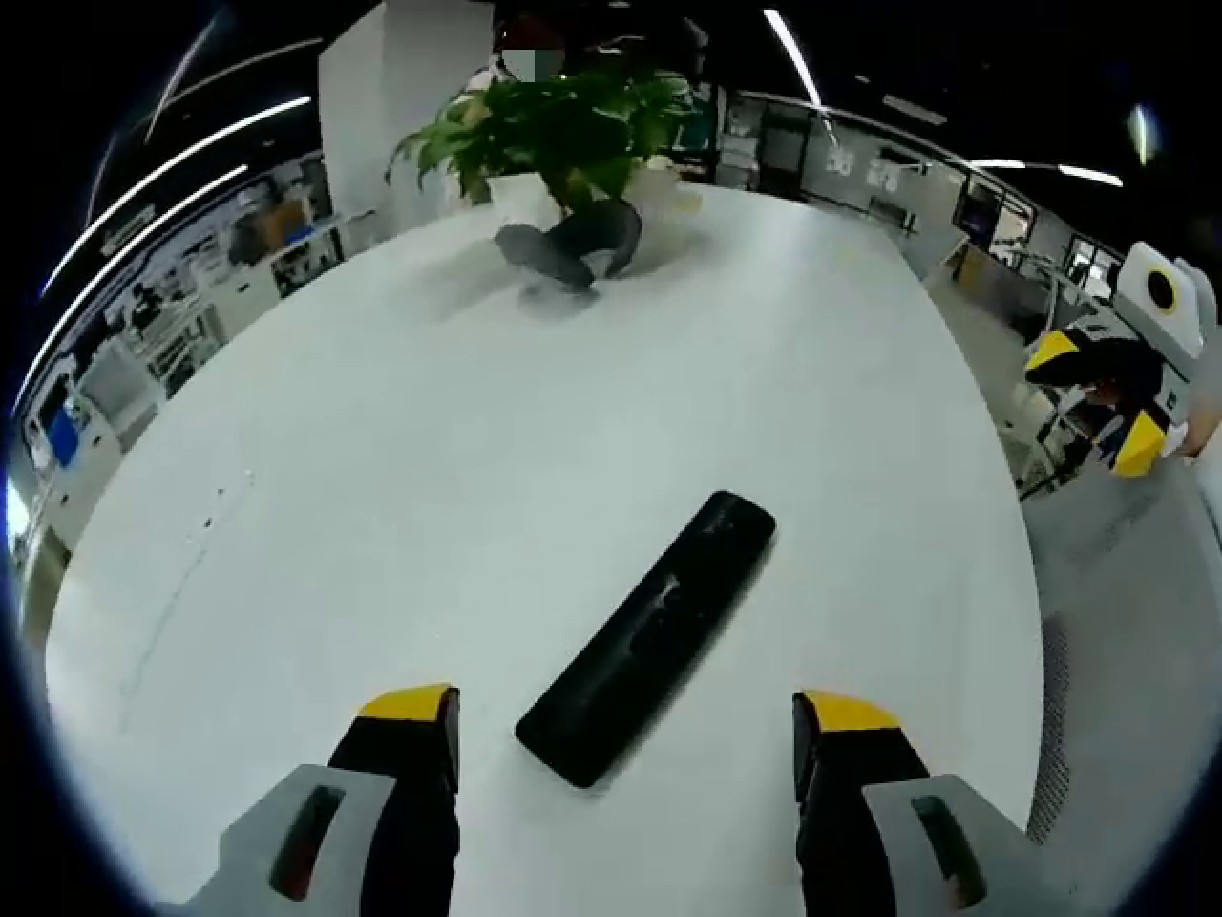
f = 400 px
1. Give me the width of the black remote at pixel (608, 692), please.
36 millimetres
